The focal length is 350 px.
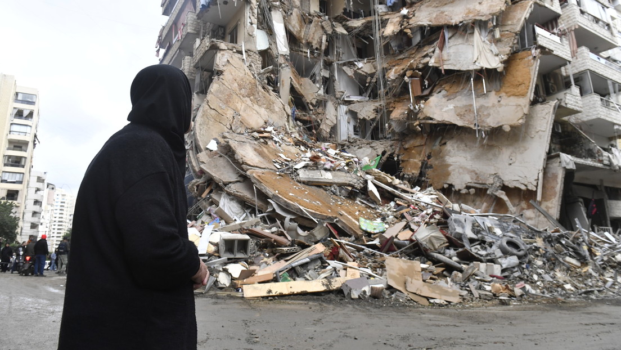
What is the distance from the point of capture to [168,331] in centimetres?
124

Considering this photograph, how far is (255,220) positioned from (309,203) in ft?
5.02

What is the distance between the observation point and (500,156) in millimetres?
14695

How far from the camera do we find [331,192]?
11070 millimetres

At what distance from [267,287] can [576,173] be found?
17.8 metres

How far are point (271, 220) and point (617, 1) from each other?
36191 millimetres

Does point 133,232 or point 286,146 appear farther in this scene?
point 286,146

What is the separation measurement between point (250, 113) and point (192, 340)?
44.1ft

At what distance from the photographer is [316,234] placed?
8938mm

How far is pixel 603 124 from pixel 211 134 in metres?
19.8

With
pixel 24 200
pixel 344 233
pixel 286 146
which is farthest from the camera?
pixel 24 200

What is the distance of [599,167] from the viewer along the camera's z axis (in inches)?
658

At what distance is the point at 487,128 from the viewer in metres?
14.5

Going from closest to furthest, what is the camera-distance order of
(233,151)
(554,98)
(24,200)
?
1. (233,151)
2. (554,98)
3. (24,200)

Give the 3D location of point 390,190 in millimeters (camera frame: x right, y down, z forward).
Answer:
(2728, 530, 12062)

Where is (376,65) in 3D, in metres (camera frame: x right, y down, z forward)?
(3.91, -6.47, 20.83)

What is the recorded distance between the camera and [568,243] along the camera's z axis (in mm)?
9719

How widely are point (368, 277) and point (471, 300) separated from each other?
76.8 inches

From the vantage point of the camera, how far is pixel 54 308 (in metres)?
4.77

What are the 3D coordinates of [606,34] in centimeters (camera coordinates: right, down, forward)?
(1665, -792, 1978)

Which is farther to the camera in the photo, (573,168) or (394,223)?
(573,168)

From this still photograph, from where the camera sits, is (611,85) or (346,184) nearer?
(346,184)

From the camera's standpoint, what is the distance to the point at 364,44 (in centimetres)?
2319
